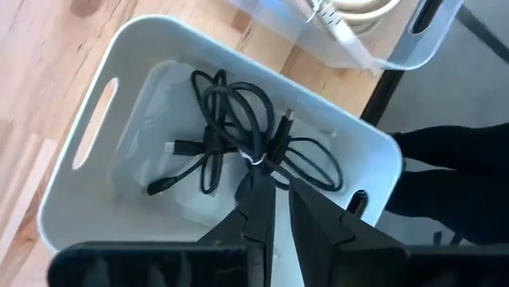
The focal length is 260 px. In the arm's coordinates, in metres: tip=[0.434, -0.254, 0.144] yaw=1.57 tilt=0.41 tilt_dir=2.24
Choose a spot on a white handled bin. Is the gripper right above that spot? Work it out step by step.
White handled bin: pixel (103, 88)
Where the gripper would land: (224, 155)
Gap right in the picture ≈ -0.077 m
Gap up in the picture ≈ 0.047 m
Picture right, in the arm's axes = (cos(yaw), sin(yaw)) = (cos(1.57), sin(1.57)) = (0.001, 1.000)
Picture up, in the arm's axes = (-sin(yaw), cos(yaw)) = (-1.000, 0.001)
Move = gap right · picture right + gap up · picture up = -0.077 · (0.001, 1.000) + 0.047 · (-1.000, 0.001) = (-0.047, -0.077) m
Goal = tip + move = (0.434, -0.254) + (-0.047, -0.077) = (0.387, -0.331) m
Distance to move = √((-0.047)² + (-0.077)²) = 0.090 m
Lined up (within 0.02 m)? 0.090 ≥ 0.02, so no
